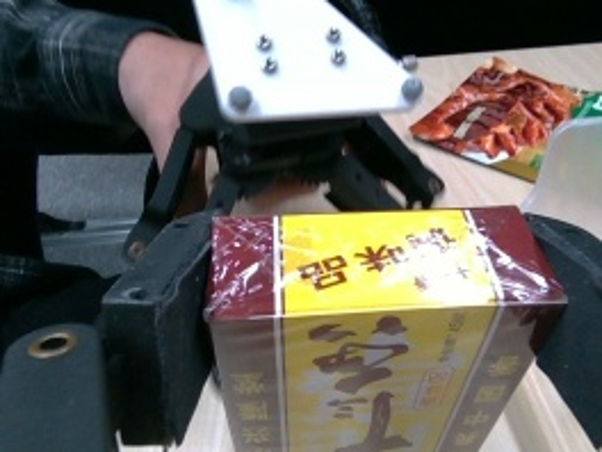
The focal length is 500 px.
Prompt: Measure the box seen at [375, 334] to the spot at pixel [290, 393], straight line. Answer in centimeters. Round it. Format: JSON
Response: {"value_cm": 2}

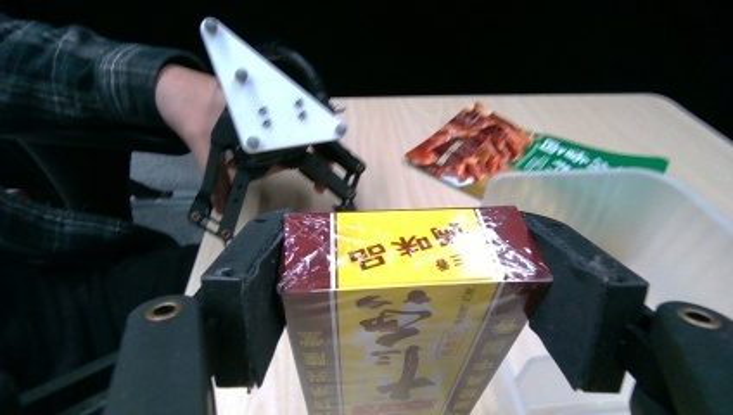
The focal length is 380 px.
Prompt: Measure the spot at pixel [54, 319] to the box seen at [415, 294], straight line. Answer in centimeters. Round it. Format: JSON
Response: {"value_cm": 39}

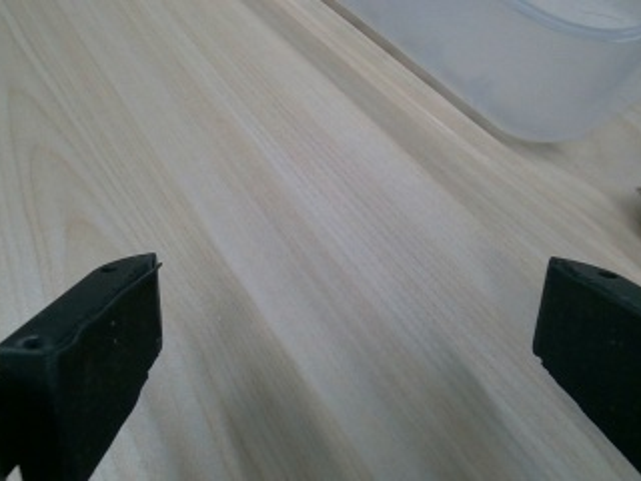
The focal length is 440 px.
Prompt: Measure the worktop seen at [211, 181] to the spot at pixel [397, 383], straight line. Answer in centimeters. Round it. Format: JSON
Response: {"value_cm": 9}

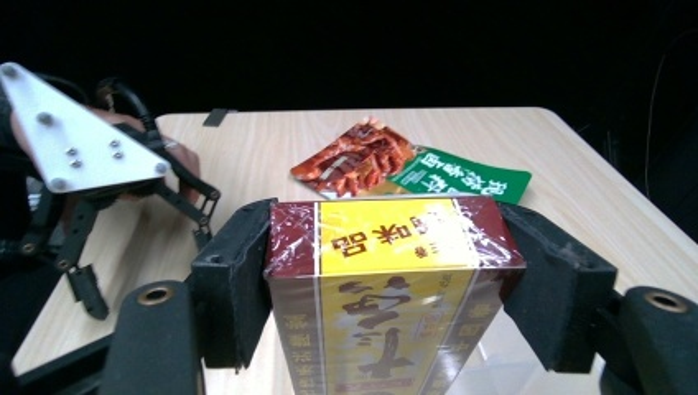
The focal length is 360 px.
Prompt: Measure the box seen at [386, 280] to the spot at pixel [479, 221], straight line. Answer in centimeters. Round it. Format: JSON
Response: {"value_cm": 3}

